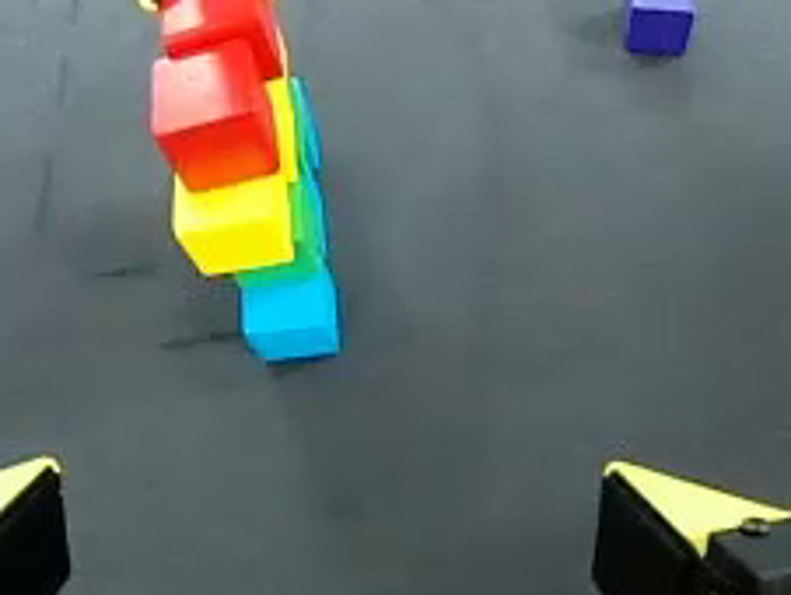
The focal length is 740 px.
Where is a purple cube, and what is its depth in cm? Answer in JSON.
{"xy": [663, 12], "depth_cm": 30.4}
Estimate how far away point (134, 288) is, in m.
0.314
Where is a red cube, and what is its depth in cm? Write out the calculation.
Position in the image: (211, 127)
Edges: (197, 53), (226, 183)
Apparent span = sqrt((226 - 197)^2 + (183 - 53)^2) = 133 px
True span: about 3.9 cm
Depth = focal length * true span / apparent span = 740 * 3.9 / 133 = 21.7 cm
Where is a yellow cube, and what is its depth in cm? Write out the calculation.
Position in the image: (236, 225)
Edges: (173, 228), (292, 224)
Apparent span = sqrt((292 - 173)^2 + (228 - 224)^2) = 119 px
True span: about 3.5 cm
Depth = focal length * true span / apparent span = 740 * 3.5 / 119 = 21.8 cm
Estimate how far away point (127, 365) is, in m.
0.296
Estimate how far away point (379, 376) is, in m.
0.275
